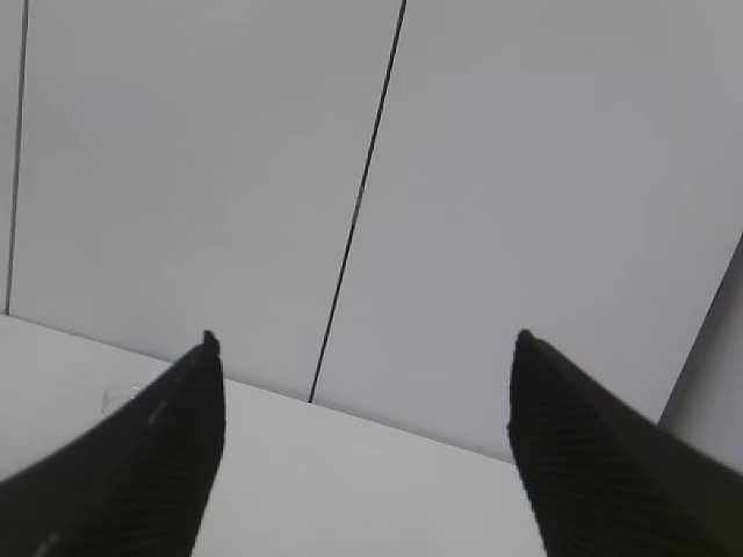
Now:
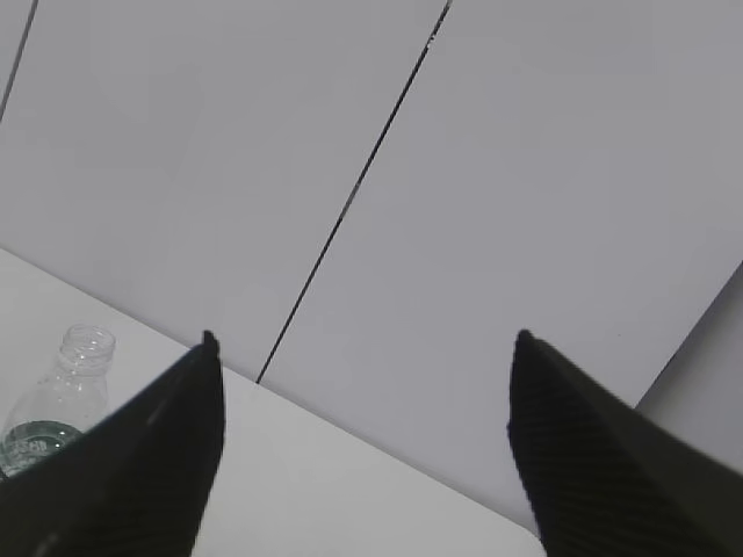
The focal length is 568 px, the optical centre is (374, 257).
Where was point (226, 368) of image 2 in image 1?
[278, 393]
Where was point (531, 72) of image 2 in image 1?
[506, 39]
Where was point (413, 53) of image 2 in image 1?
[386, 49]
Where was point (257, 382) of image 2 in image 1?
[309, 401]
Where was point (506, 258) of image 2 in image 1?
[525, 229]
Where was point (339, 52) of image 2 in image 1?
[314, 66]
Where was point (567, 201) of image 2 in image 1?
[573, 158]
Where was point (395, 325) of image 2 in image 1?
[429, 319]
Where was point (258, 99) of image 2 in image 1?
[247, 130]
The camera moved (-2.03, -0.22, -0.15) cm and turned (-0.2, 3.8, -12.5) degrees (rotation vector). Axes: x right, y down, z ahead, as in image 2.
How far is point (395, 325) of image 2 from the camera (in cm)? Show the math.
Same point in image 1: (429, 319)
Lens distortion: small
With the camera's turn undone = (429, 319) rotated by (0.2, -3.8, 12.5) degrees = (377, 323)
Shift in x = 377 − 395 = -18 px
Pixels from centre = 377 − 374 = 3 px
Depth = (focal length × move right − pixels from centre × move ahead) ÷ shift = (568 × (-2.03) − 3 × (-0.15)) ÷ (-18) = (-1153.04 − (-0.45)) ÷ (-18) = -1152.59 ÷ (-18) = 64.0 cm
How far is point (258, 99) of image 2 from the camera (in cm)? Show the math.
Same point in image 1: (247, 130)
Lens distortion: small
With the camera's turn undone = (247, 130) rotated by (0.2, -3.8, 12.5) degrees = (238, 97)
Shift in x = 238 − 258 = -20 px
Pixels from centre = 238 − 374 = -136 px
Depth = (focal length × move right − pixels from centre × move ahead) ÷ shift = (568 × (-2.03) − (-136) × (-0.15)) ÷ (-20) = (-1153.04 − 20.4) ÷ (-20) = -1173.44 ÷ (-20) = 58.7 cm
